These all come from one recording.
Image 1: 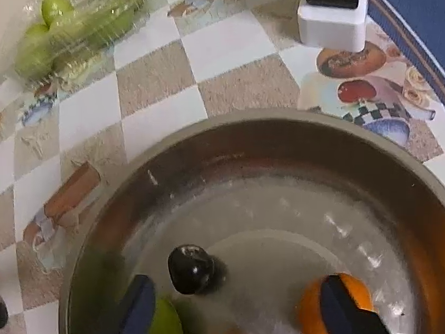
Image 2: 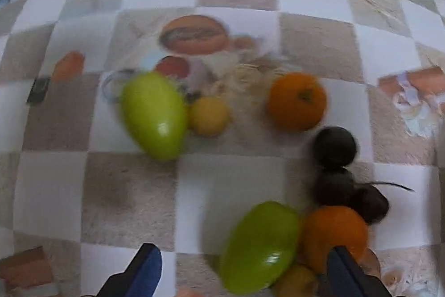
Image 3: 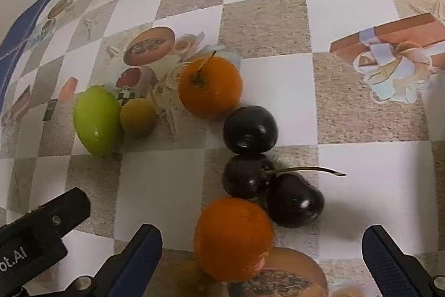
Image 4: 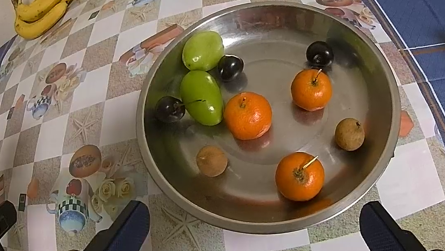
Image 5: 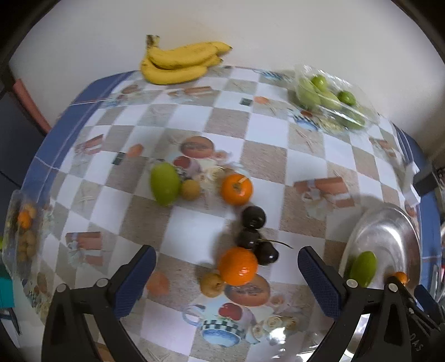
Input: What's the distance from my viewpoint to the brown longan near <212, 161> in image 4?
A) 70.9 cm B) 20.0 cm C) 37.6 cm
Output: B)
